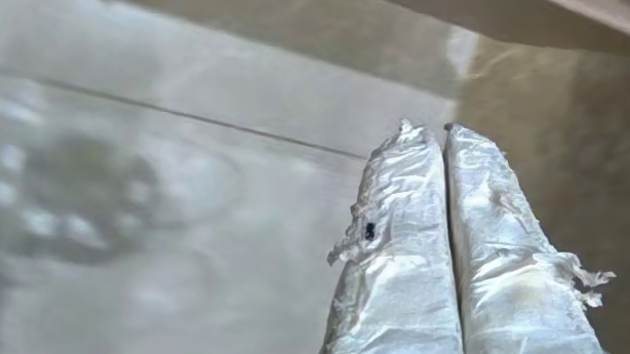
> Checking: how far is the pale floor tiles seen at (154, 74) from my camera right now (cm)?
74.8 cm
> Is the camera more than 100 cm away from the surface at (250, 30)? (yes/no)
no
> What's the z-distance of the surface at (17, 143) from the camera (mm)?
725 mm
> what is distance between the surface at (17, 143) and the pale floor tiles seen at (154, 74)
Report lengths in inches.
6.2 in
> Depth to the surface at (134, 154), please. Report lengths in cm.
75.9 cm
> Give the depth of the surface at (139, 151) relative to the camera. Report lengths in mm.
760 mm
